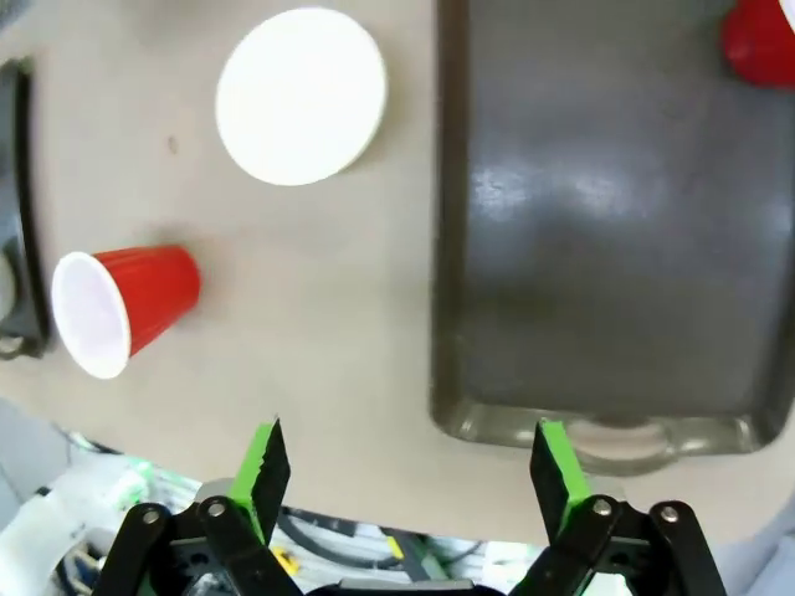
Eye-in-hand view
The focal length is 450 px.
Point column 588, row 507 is 8.7 inches above the table.
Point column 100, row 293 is 4.0 inches above the table.
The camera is 11.9 inches above the table.
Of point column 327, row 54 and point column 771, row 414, point column 771, row 414 is lower.
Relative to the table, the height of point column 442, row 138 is 1.0 inches.
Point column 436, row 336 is 1.1 inches above the table.
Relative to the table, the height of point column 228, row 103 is 2.0 inches.
